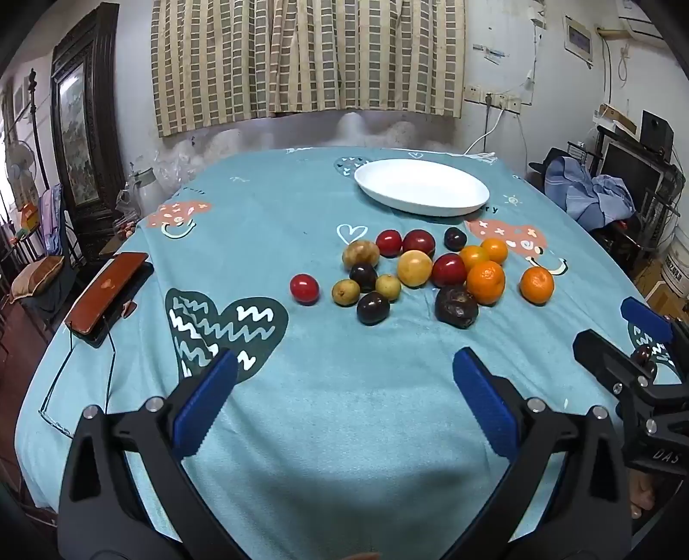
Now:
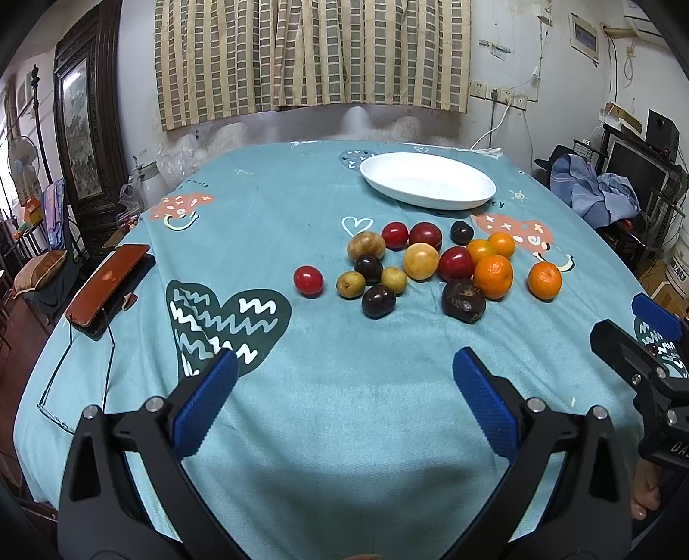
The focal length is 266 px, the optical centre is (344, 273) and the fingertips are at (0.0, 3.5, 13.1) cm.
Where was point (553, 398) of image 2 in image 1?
[547, 400]
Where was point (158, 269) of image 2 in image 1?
[157, 278]
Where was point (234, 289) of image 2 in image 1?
[232, 297]
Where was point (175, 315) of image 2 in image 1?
[175, 323]
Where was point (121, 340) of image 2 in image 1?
[122, 347]
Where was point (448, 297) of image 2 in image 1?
[441, 303]
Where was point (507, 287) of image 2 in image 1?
[499, 293]
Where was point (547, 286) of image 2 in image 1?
[540, 290]
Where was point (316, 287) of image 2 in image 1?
[312, 295]
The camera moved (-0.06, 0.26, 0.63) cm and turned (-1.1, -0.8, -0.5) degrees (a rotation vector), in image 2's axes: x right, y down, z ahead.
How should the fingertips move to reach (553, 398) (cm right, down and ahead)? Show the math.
Match in image 1: (547, 400)
Lens distortion: too large to triangulate
Estimated depth ≈ 14.8 cm
Right of the camera ≈ 17.2 cm
Down from the camera ≈ 10.3 cm
From the fingertips = (right, down, depth) - fingertips = (17.2, 10.3, 14.8) - (0.0, 3.5, 13.1) = (17.2, 6.8, 1.7) cm
Between the fingers? no
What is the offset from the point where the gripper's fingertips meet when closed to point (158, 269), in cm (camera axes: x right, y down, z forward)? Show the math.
Match in image 1: (157, 278)
Lens distortion: too large to triangulate
Estimated depth ≈ 26.1 cm
Right of the camera ≈ -22.3 cm
Down from the camera ≈ -0.4 cm
From the fingertips = (right, down, depth) - fingertips = (-22.3, -0.4, 26.1) - (0.0, 3.5, 13.1) = (-22.3, -3.9, 13.0) cm
Between the fingers? no
